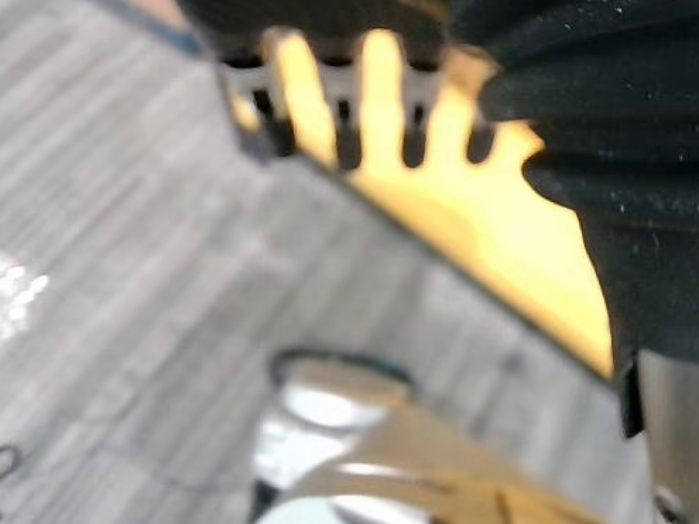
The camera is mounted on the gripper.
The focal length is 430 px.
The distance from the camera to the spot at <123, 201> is 0.561 metres.
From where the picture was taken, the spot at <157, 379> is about 0.516 metres away.
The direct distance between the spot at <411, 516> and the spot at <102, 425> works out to 0.471 metres.
